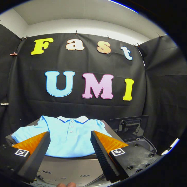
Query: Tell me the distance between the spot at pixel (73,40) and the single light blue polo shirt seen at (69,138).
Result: 1.193 meters
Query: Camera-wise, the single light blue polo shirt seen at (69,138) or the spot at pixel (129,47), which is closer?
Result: the single light blue polo shirt seen at (69,138)
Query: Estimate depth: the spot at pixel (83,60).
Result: 0.932 meters
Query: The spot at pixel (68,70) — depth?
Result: 0.881 meters
